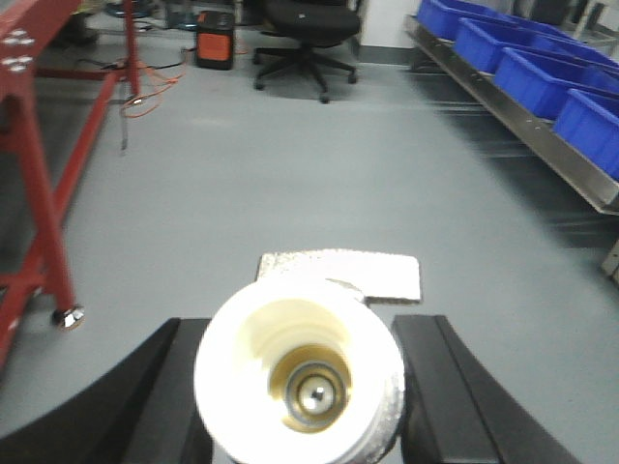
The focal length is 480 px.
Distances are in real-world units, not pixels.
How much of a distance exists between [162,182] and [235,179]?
287 millimetres

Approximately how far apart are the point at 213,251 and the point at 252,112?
1.080 meters

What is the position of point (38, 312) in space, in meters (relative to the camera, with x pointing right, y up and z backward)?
(-0.709, -0.278, -1.311)

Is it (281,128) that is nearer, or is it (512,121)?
(512,121)

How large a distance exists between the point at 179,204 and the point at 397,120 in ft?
4.499

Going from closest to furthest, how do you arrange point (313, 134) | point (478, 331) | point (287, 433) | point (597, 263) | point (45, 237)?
point (287, 433) < point (45, 237) < point (478, 331) < point (597, 263) < point (313, 134)

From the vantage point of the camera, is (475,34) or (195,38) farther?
(195,38)

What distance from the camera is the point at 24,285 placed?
1.272 meters

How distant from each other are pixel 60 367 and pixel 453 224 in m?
1.448

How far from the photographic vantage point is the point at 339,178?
81.85 inches

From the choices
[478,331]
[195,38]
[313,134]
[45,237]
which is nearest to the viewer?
[45,237]

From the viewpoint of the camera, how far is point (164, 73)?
8.771 ft

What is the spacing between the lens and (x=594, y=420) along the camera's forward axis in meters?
1.299

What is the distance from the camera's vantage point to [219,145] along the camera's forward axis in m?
2.164

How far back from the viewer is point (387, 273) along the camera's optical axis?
5.15 inches

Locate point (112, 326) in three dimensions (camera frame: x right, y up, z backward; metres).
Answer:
(-0.506, -0.316, -1.310)

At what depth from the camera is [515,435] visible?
0.075 m

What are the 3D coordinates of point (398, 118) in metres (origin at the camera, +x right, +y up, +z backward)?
(0.556, 0.511, -2.642)

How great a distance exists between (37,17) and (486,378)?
1225 millimetres

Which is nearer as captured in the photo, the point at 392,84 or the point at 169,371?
the point at 169,371

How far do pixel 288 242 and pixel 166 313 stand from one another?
50.8 centimetres

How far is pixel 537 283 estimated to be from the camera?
171.0cm

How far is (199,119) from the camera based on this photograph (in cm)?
233.1
